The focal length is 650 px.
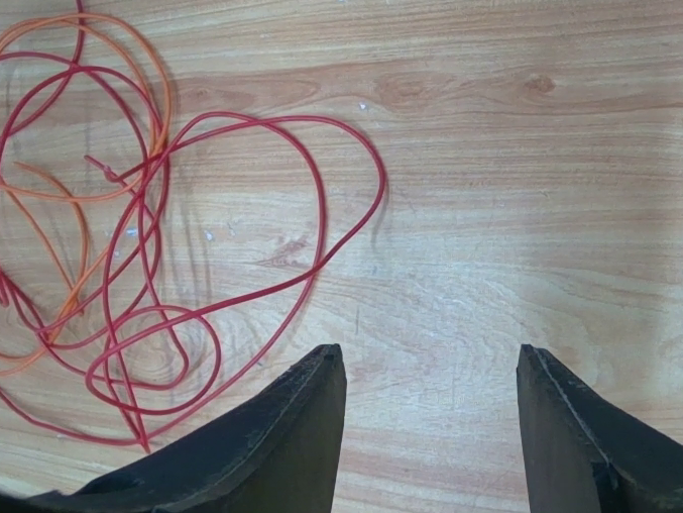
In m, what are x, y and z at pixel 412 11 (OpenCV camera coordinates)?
(0.026, -0.085, 0.229)

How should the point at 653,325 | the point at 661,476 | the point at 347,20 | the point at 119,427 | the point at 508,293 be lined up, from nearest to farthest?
the point at 661,476 → the point at 653,325 → the point at 508,293 → the point at 347,20 → the point at 119,427

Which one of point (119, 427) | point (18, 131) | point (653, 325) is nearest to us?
point (653, 325)

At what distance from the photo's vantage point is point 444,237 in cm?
22.6

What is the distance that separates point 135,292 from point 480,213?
0.505 feet

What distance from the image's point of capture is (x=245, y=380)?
266mm

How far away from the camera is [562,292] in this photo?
208mm

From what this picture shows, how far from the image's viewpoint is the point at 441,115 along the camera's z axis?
22.5 centimetres

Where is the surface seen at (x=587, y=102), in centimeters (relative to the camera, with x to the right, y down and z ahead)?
(8.0, -5.0, 20.3)

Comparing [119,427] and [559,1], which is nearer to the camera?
[559,1]

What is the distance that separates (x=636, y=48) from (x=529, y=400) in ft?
0.42

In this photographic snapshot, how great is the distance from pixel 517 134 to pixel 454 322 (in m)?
0.07

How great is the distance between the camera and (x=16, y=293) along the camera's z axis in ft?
1.06

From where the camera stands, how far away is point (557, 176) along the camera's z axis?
0.21m

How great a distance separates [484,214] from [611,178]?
4.3 centimetres

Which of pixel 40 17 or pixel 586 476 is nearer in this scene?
pixel 586 476

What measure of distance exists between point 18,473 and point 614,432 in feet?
1.04

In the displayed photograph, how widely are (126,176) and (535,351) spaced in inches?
8.23

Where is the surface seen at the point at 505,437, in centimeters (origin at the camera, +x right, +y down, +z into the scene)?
(5.7, 6.3, 21.7)

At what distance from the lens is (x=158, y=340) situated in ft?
0.93

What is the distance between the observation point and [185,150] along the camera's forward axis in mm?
275

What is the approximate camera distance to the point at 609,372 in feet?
0.66

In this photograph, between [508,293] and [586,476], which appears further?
[508,293]
